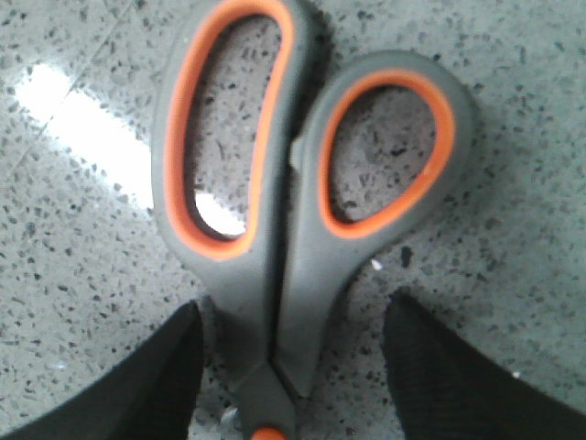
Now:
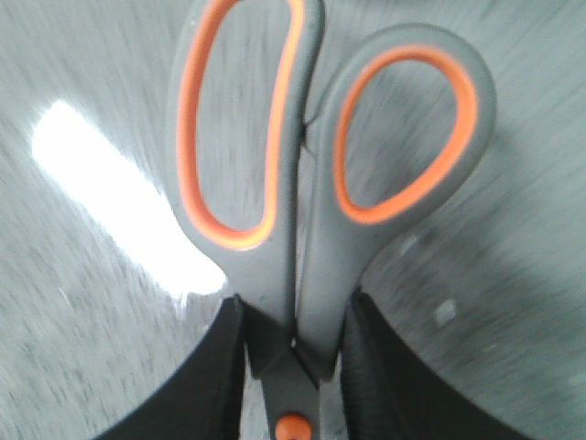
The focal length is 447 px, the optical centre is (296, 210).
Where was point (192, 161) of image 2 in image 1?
moved
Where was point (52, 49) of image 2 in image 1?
out of view
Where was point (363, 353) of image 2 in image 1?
on the gripper
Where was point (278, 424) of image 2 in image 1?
moved
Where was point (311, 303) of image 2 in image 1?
moved
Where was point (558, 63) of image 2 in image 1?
out of view
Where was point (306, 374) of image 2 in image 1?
moved
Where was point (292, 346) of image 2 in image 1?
moved
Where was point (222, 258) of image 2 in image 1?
moved
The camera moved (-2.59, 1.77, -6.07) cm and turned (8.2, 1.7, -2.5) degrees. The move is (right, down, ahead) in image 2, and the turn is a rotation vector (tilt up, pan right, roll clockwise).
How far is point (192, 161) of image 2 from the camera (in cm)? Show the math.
Same point in image 1: it moved, so can't triangulate
Depth by eye ≈ 11.0 cm
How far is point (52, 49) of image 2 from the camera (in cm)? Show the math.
Same point in image 1: out of view, so can't triangulate
Depth by eye ≈ 18.0 cm
